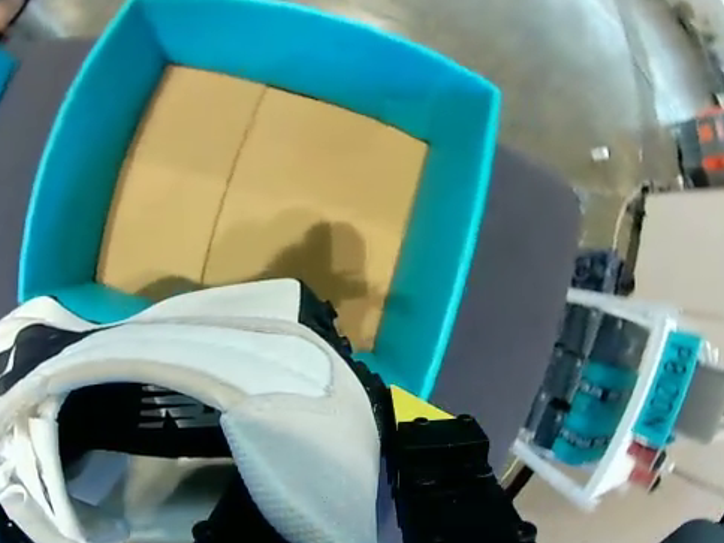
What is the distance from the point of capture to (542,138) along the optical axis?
1.37m

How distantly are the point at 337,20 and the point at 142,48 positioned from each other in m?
0.22

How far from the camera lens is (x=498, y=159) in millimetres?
400

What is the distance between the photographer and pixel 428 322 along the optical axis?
0.853 feet

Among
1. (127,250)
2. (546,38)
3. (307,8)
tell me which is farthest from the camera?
(546,38)

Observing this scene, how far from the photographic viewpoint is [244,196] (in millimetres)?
319

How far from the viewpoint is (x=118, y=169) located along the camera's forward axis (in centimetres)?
27.2

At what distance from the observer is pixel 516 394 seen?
0.44 m

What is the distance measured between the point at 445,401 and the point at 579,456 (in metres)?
1.09

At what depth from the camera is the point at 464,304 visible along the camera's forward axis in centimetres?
40.1

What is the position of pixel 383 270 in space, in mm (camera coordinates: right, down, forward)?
(25, -2, 364)

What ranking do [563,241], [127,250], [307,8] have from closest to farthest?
[307,8] < [127,250] < [563,241]

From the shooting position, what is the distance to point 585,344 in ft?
3.48

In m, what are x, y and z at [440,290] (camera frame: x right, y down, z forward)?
(0.065, 0.016, 0.255)

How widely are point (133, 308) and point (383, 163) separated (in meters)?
0.32

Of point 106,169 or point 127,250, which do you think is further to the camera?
point 127,250

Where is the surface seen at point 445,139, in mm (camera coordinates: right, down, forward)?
(91, -145, 318)

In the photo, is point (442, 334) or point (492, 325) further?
point (492, 325)

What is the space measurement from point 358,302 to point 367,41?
273 millimetres

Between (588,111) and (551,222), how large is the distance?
1.86 m

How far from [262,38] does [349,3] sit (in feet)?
4.39

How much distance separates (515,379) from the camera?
43.6cm

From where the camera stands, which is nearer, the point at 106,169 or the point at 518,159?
the point at 106,169
